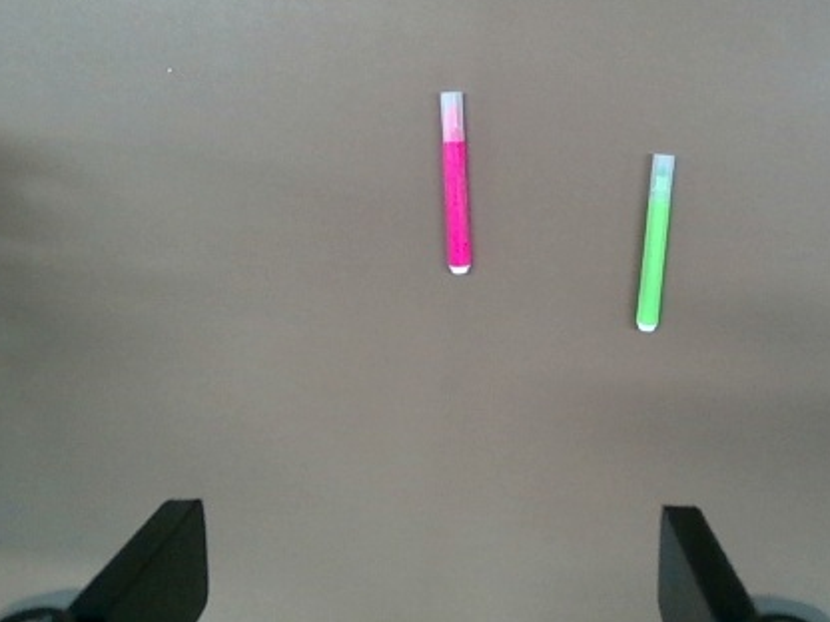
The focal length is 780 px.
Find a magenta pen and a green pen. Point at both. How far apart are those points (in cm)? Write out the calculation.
Magenta pen: at (453, 100), depth ≈ 54.7 cm
Green pen: at (661, 162), depth ≈ 55.5 cm
Offset across the image ≈ 15.5 cm
Depth offset = 55.5 - 54.7 = 0.8 cm
Straight-line distance = sqrt(offset across the image^2 + depth offset^2) = sqrt(15.5^2 + 0.8^2) = 15.5 cm
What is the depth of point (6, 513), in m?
0.621
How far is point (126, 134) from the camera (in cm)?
56.2
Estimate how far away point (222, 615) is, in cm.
63.5
